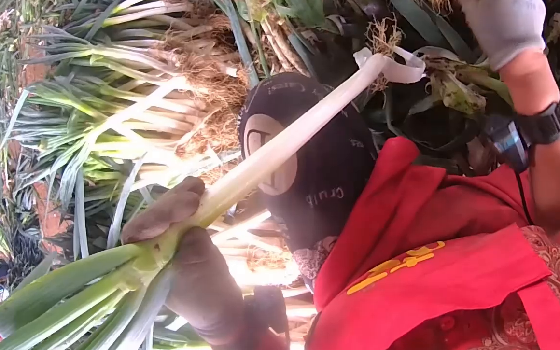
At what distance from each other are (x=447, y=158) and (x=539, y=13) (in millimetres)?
335

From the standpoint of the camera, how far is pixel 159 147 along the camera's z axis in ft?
2.37

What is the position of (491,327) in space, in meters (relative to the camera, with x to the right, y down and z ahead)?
(0.153, 0.123, 0.161)

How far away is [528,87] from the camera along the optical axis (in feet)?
0.64

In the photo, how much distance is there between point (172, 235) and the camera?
206mm

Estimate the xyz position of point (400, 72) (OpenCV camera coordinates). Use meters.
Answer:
(0.153, -0.129, 0.340)

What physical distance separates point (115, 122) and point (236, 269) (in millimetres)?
487

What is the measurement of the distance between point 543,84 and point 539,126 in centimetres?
4.2

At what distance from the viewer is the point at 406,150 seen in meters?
0.35

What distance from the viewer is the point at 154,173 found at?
0.78 m

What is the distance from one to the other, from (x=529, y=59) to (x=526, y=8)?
1.97 inches

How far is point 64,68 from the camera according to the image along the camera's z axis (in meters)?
0.68

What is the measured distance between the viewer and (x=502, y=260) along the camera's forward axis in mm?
187

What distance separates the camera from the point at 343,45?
0.57 meters

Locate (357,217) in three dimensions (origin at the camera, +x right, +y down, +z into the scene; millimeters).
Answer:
(87, 50, 326)

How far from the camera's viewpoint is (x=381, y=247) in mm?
344

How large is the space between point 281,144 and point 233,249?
0.55 m
